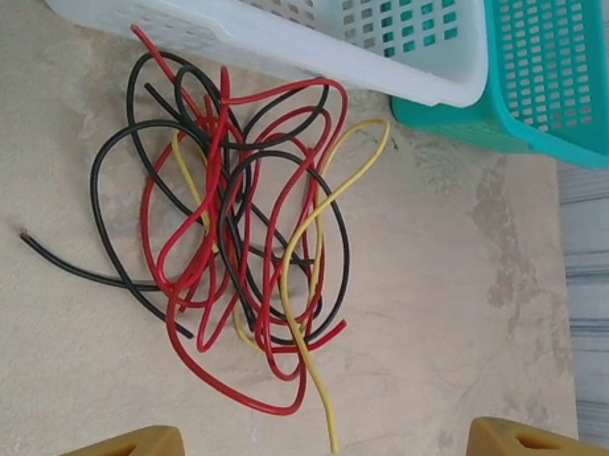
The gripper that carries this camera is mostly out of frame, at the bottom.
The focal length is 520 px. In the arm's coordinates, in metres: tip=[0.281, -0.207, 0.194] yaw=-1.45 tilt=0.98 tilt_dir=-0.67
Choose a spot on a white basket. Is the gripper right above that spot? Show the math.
White basket: pixel (370, 15)
Going straight down, the gripper lands at: (14, 384)
Gap right in the picture ≈ 0.187 m
Gap up in the picture ≈ 0.244 m
Picture right, in the arm's axes = (cos(yaw), sin(yaw)) = (cos(-1.45), sin(-1.45)) = (0.121, -0.993)
Picture up, in the arm's axes = (-sin(yaw), cos(yaw)) = (0.993, 0.121)
Move = gap right · picture right + gap up · picture up = 0.187 · (0.121, -0.993) + 0.244 · (0.993, 0.121) = (0.265, -0.156) m
Target = tip + move = (0.281, -0.207) + (0.265, -0.156) = (0.546, -0.363) m
Length of the move = √(0.265² + (-0.156)²) = 0.308 m
Lined up (within 0.02 m)? 0.308 ≥ 0.02, so no
